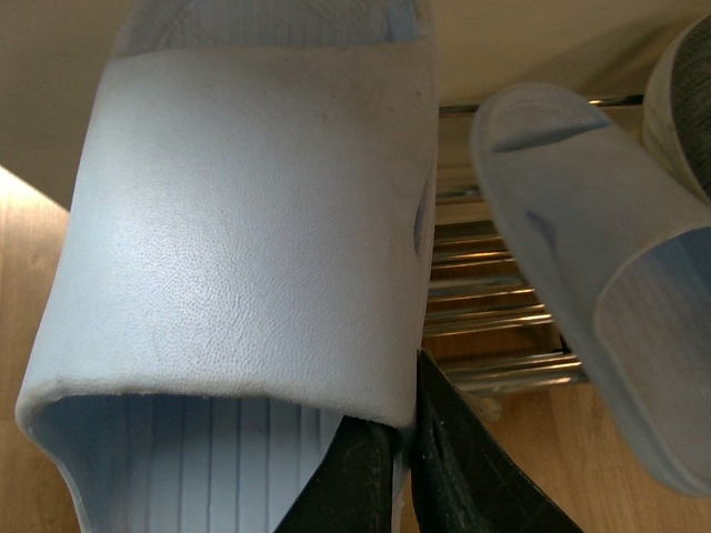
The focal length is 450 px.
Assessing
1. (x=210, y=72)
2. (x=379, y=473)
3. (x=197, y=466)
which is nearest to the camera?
(x=379, y=473)

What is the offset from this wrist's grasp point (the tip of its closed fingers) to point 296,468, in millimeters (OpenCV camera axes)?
(-25, 30, 15)

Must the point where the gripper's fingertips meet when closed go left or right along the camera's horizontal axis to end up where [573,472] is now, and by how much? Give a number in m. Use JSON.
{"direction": "right", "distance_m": 0.296}

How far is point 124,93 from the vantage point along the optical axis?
0.281ft

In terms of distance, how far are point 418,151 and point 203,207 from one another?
0.044 metres

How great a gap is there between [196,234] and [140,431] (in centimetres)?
6.3

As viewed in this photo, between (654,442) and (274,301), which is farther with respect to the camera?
(654,442)

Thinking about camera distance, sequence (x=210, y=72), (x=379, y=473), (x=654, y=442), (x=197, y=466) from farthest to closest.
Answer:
(x=654, y=442), (x=197, y=466), (x=210, y=72), (x=379, y=473)

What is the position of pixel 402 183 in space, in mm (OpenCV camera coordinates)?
(9, -17, 86)

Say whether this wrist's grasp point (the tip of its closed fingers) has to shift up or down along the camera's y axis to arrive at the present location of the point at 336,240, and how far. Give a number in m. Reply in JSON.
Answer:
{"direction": "up", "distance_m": 0.027}

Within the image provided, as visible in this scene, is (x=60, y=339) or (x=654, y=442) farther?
(x=654, y=442)

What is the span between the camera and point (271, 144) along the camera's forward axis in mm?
78

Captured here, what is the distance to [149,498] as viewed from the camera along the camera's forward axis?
107 mm

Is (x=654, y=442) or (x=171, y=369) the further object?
(x=654, y=442)

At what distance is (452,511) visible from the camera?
0.207ft

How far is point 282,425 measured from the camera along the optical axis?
12.0 cm

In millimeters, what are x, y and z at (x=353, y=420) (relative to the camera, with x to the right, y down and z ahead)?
(0, 23, 69)

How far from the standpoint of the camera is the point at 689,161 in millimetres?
249

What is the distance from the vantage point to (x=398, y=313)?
79mm

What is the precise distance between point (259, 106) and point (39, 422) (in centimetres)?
7.0

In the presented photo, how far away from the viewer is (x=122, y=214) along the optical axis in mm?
76

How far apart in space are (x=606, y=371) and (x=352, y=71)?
18.7cm

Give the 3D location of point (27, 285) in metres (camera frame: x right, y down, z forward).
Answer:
(-0.494, 0.019, 0.662)

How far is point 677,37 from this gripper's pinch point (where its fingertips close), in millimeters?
283

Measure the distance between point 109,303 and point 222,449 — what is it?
0.200 feet

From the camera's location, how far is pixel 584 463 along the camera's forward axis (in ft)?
2.025
